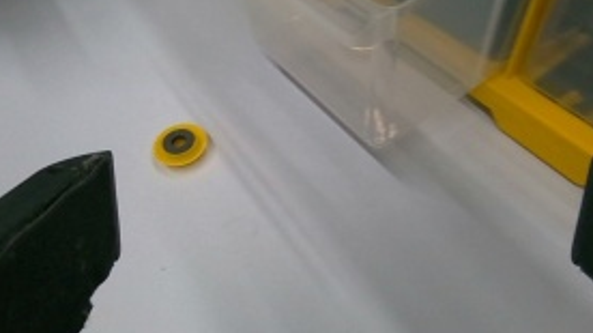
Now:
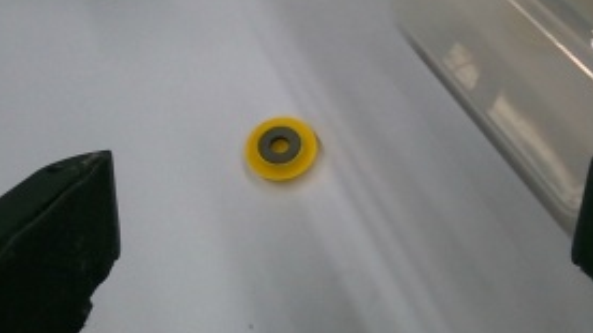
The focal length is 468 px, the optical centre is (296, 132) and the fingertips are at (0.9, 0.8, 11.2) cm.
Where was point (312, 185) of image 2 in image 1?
[206, 167]
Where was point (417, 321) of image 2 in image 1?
[288, 243]
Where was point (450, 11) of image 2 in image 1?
[295, 36]
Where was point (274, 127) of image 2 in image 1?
[174, 130]
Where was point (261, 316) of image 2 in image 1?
[170, 260]
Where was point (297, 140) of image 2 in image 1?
[192, 137]
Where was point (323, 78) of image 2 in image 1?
[211, 95]
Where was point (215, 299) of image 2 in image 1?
[134, 254]
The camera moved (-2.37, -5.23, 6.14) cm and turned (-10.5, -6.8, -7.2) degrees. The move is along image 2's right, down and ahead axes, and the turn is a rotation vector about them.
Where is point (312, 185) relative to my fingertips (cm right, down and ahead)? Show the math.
Same point in image 1: (206, 167)
Lens distortion: small
Without the rotation = (206, 167) rotated by (10.5, 6.8, 7.2) degrees = (264, 73)
Parallax in y = 73 - 185 = -112 px
Pixels from centre = 73 - 132 = -59 px
Depth = (focal length × move down - pixels from centre × move ahead) / parallax = (468 × (-5.23) - (-59) × 6.14) / (-112) = (-2447.64 - (-362.26)) / (-112) = -2085.38 / (-112) = 18.6 cm
Right of the camera = (x - centre x) × depth / focal length = (312 - 296) × 18.6 / 468 = 0.6 cm
Down from the camera = (y - centre y) × depth / focal length = (185 - 132) × 18.6 / 468 = 2.1 cm
From the fingertips = (right, down, depth) - fingertips = (0.6, 2.1, 18.6) - (0.9, 0.8, 11.2) = (-0.3, 1.3, 7.4) cm
If I closed now, would that point be between the fingertips? no
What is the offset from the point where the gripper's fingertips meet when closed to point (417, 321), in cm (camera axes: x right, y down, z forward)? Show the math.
Same point in image 1: (288, 243)
Lens distortion: small
Without the rotation = (288, 243) rotated by (10.5, 6.8, 7.2) degrees = (335, 157)
Parallax in y = 157 - 321 = -164 px
Pixels from centre = 157 - 132 = 25 px
Depth = (focal length × move down - pixels from centre × move ahead) / parallax = (468 × (-5.23) - 25 × 6.14) / (-164) = (-2447.64 - 153.5) / (-164) = -2601.14 / (-164) = 15.9 cm
Right of the camera = (x - centre x) × depth / focal length = (417 - 296) × 15.9 / 468 = 4.1 cm
Down from the camera = (y - centre y) × depth / focal length = (321 - 132) × 15.9 / 468 = 6.4 cm
From the fingertips = (right, down, depth) - fingertips = (4.1, 6.4, 15.9) - (0.9, 0.8, 11.2) = (3.2, 5.6, 4.7) cm
If I closed now, would that point be between the fingertips? no
